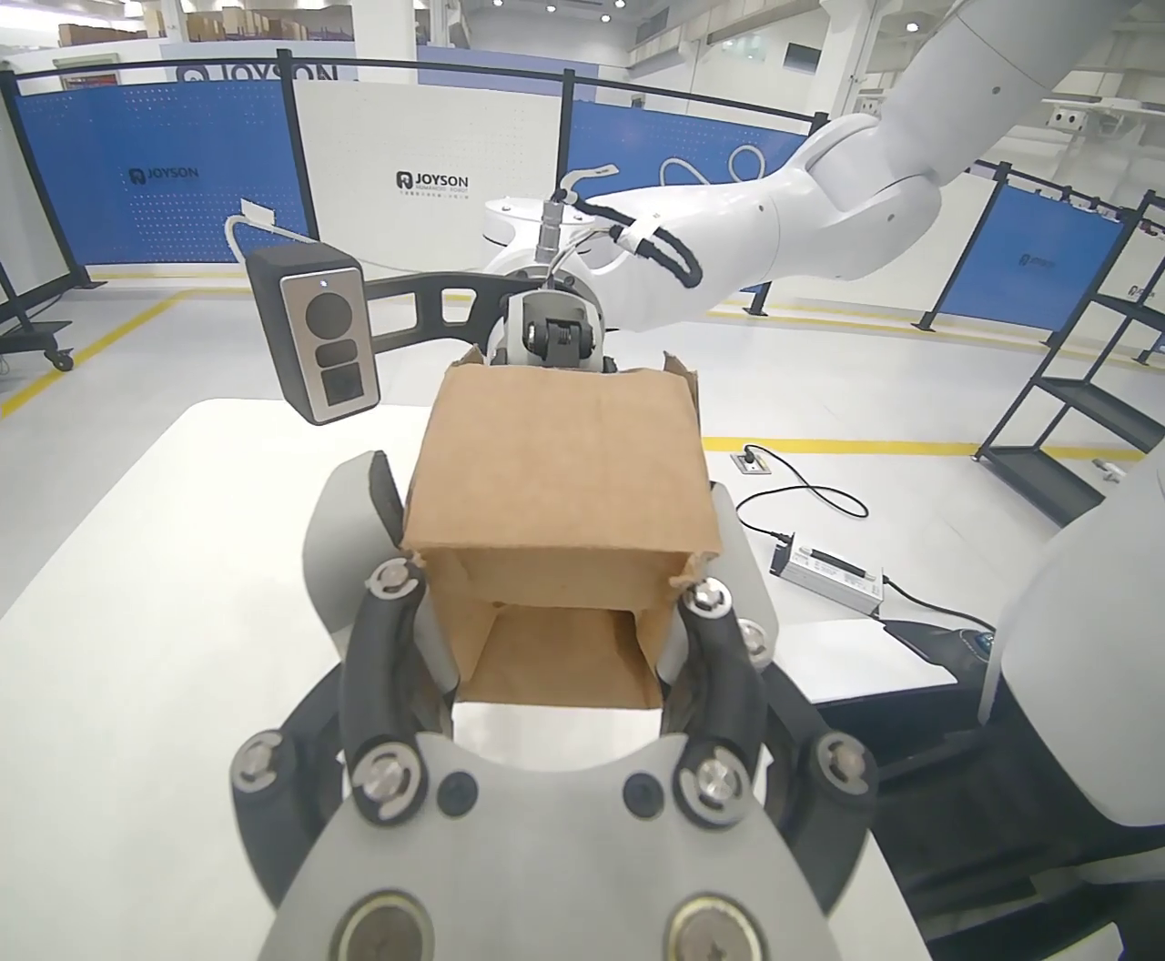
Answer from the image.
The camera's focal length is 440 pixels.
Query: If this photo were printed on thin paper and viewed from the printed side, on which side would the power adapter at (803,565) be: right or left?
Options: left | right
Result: right
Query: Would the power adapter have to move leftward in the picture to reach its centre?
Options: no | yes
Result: yes
